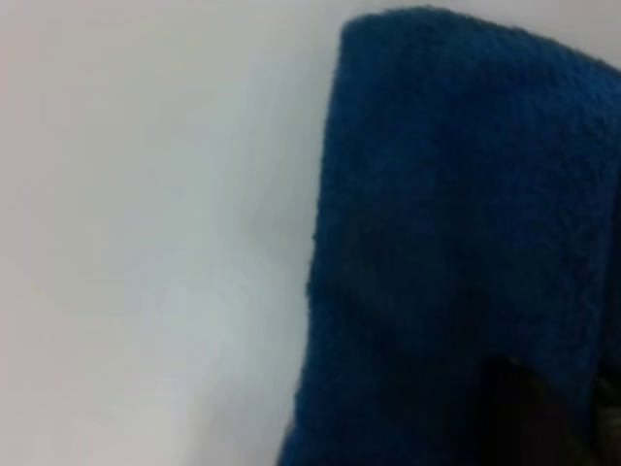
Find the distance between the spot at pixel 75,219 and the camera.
127 mm

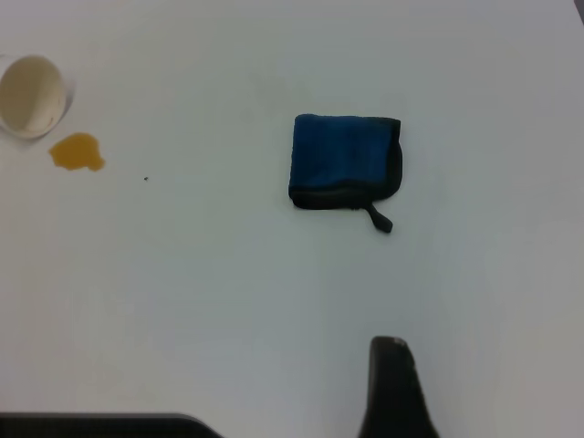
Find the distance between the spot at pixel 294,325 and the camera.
499 mm

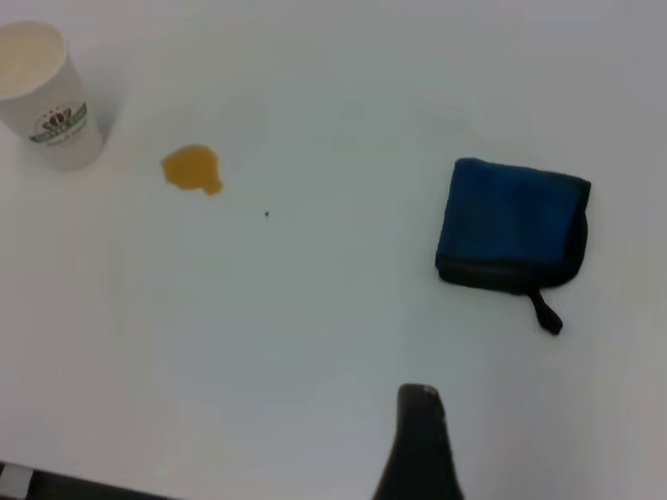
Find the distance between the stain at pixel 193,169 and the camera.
596 mm

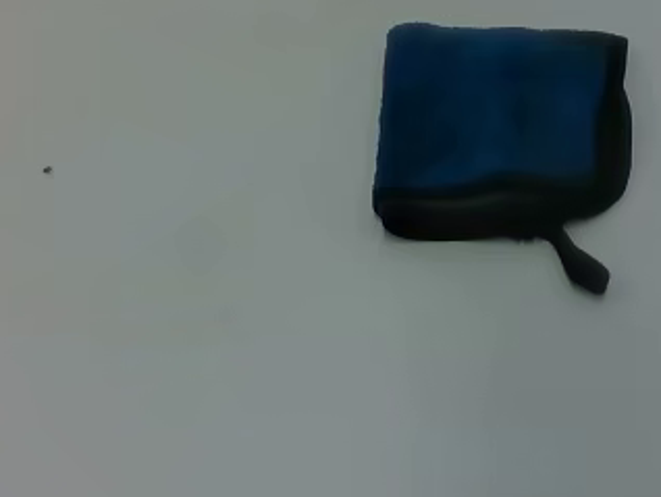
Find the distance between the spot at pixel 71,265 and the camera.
569 mm

